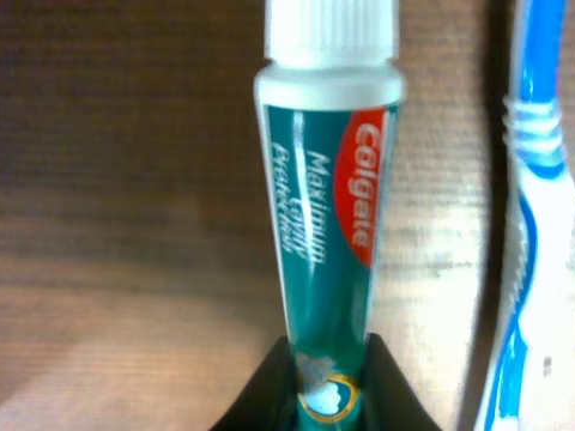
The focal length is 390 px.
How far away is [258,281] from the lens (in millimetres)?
97

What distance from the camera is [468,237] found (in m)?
0.09

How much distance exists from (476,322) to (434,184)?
0.135 feet

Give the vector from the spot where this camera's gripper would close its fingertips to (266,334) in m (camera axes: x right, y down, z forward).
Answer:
(-0.013, -0.003, 0.010)

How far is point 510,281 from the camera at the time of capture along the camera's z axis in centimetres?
8.9

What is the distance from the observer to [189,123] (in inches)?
3.15

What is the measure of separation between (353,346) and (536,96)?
0.189 feet

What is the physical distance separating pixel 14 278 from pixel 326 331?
0.274 ft

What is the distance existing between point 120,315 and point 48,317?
0.02m

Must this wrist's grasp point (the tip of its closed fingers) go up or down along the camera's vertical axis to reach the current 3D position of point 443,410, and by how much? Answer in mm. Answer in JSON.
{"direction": "down", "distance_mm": 24}

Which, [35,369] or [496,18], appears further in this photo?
[35,369]

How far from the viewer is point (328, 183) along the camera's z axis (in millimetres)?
60

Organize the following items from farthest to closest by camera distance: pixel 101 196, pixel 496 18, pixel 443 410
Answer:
1. pixel 443 410
2. pixel 101 196
3. pixel 496 18

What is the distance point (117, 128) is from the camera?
0.08m

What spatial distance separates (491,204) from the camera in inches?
3.17

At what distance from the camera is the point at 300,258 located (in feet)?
0.22

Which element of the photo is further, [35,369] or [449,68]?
[35,369]

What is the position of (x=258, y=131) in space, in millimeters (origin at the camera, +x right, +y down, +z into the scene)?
(-6, -17, 79)

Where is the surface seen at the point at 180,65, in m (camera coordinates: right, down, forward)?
(-0.020, -0.028, 0.075)

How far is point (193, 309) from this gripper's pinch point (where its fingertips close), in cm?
3.4

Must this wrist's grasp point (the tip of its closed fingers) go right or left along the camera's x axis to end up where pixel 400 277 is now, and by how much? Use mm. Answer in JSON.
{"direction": "right", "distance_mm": 20}

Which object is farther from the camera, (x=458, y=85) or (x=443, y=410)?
(x=443, y=410)

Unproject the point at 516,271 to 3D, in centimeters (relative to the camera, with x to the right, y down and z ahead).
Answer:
(5.4, 1.3, 8.7)

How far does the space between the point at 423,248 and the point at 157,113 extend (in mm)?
64

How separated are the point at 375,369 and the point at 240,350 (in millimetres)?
47

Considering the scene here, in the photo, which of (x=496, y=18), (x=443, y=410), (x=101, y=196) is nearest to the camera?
(x=496, y=18)

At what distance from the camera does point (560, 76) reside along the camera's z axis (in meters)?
0.07
